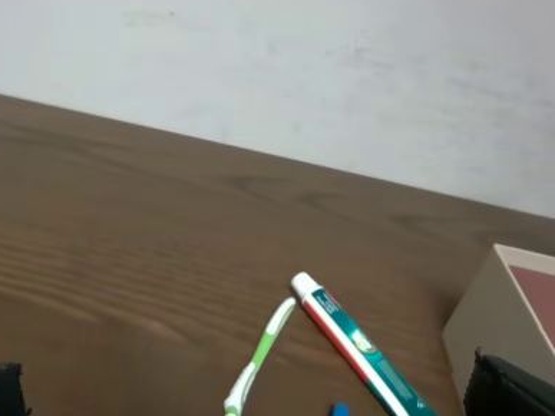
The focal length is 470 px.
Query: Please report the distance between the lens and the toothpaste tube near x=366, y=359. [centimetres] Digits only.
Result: 32.0
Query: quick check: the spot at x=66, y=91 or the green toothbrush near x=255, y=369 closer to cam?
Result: green toothbrush near x=255, y=369
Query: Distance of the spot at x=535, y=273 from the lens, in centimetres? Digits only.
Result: 34.6
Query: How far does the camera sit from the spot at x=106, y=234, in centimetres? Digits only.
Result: 39.4
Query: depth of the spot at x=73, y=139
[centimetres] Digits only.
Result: 53.0
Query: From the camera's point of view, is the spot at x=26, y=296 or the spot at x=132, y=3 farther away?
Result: spot at x=132, y=3
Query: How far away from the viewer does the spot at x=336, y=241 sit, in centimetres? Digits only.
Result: 47.4
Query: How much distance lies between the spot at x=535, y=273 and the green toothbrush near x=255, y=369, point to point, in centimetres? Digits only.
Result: 21.1
